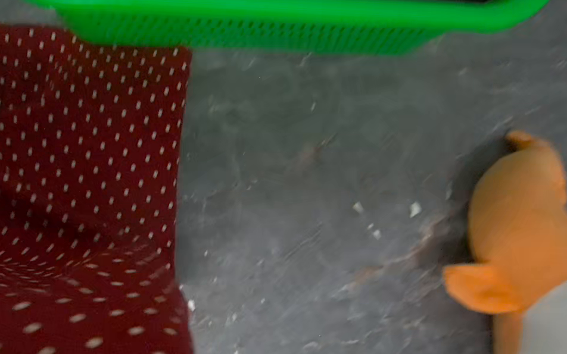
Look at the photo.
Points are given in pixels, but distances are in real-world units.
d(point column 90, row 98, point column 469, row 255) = 32.0 centimeters
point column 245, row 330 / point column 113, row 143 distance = 16.3 centimeters
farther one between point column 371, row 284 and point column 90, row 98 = Point column 371, row 284
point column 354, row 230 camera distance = 33.8 centimeters
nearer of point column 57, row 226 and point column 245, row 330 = Point column 57, row 226
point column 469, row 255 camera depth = 36.2 centimeters
